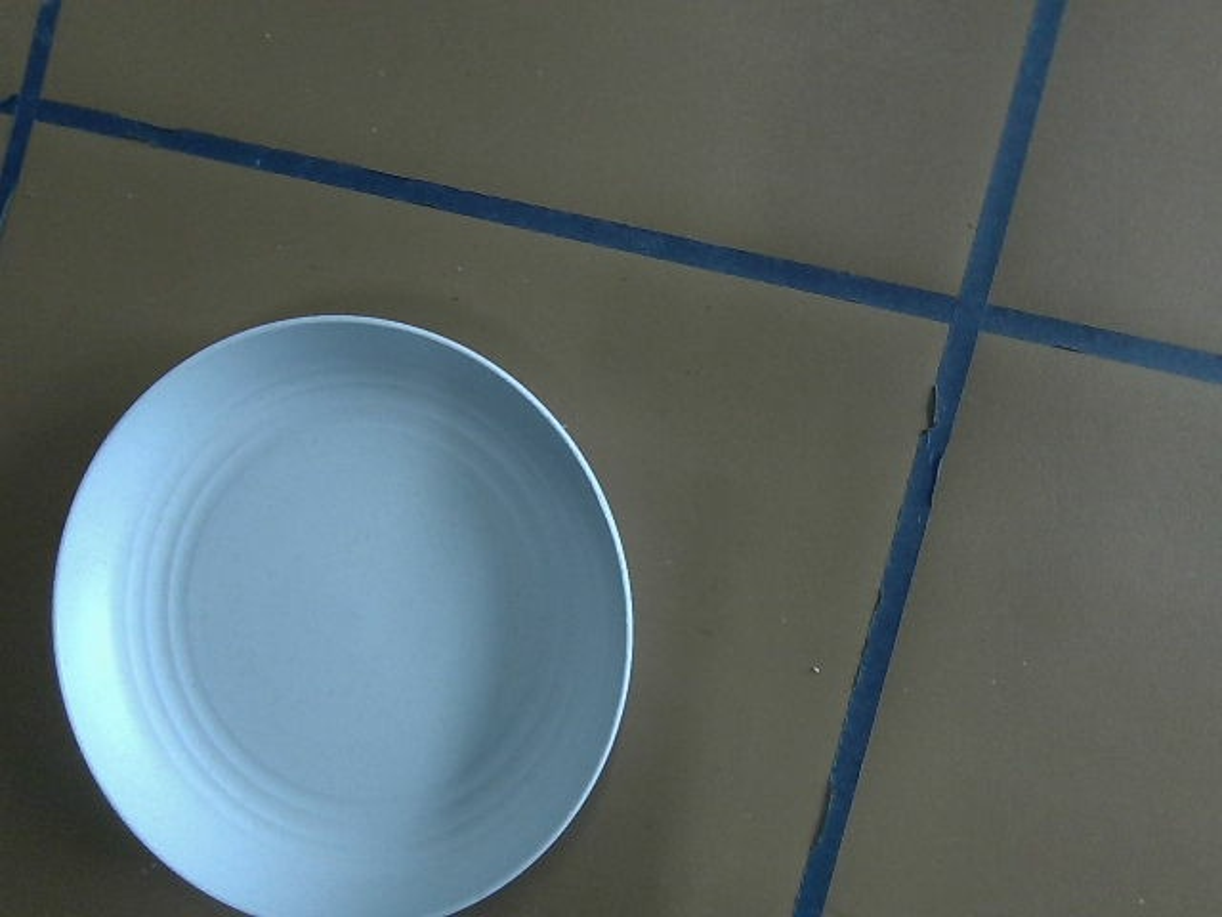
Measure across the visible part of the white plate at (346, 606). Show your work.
Physical size: about 22.0 cm
Edges: (54, 617), (631, 617)
Size in the image = 631 - 54 = 577 px
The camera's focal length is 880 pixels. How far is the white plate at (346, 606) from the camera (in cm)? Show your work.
Distance = focal length * physical size / size in the image = 880 * 22.0 / 577 = 33.6 cm
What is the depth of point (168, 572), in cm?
34.6
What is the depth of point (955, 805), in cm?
32.1
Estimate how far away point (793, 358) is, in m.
0.331
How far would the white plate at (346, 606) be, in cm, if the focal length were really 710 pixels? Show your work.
Distance = focal length * physical size / size in the image = 710 * 22.0 / 577 = 27.1 cm
